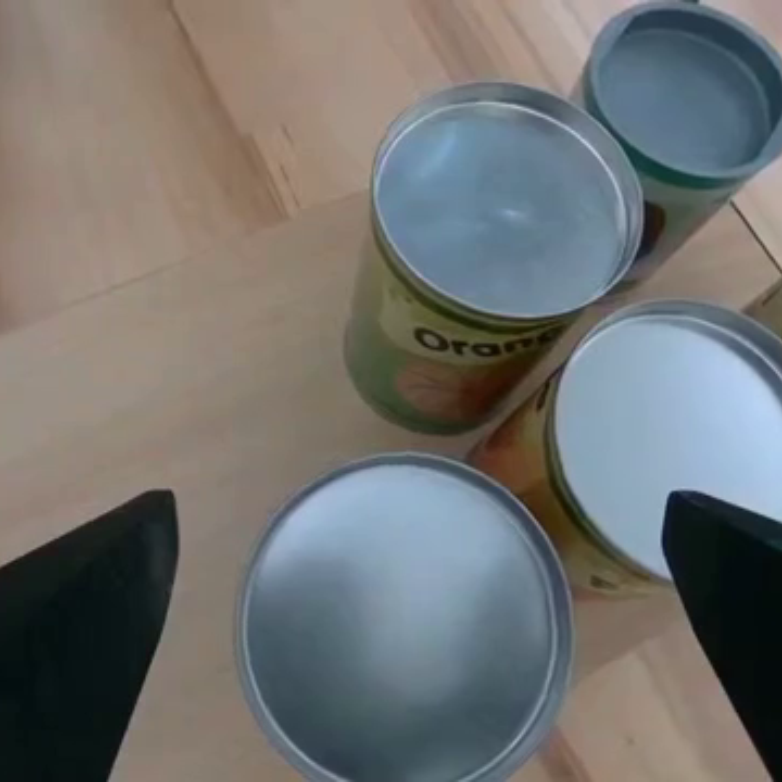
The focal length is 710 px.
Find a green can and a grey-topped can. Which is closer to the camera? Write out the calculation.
Green can: at (505, 240), depth ≈ 17.0 cm
Grey-topped can: at (687, 87), depth ≈ 21.4 cm
Comparison: 17.0 < 21.4
Closer: green can
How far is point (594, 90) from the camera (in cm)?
20.4
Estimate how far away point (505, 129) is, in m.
0.180
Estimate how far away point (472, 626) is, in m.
0.139
